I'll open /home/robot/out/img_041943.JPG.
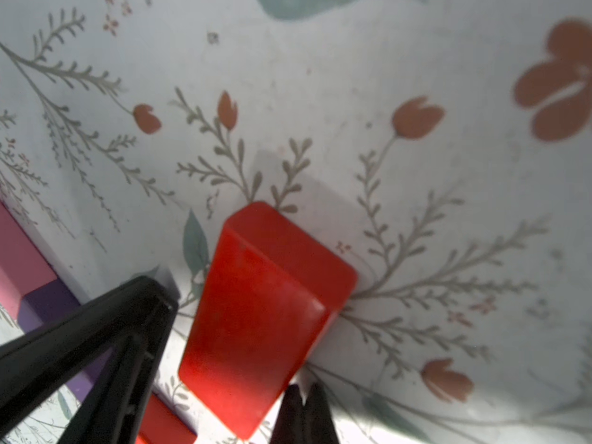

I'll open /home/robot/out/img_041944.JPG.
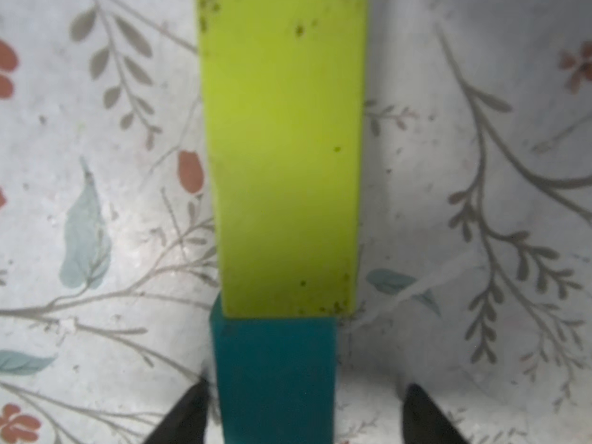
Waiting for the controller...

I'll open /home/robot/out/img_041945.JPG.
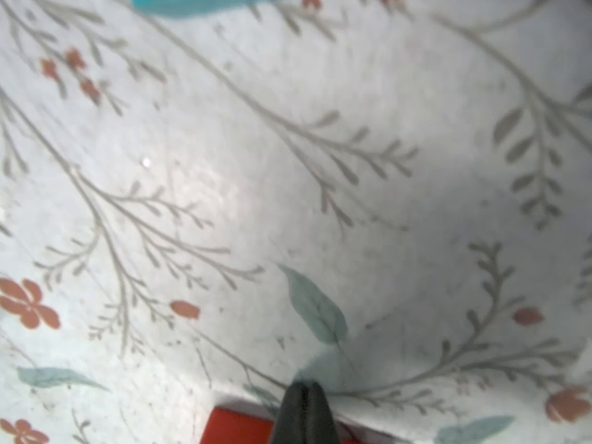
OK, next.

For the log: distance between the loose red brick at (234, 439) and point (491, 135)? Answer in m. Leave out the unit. 0.102
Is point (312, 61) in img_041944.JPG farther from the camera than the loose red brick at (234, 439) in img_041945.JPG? nope
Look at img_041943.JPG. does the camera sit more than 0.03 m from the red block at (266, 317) yep
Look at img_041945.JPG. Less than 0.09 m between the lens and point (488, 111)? yep
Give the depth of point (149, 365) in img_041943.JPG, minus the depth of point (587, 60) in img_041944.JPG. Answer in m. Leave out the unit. 0.029
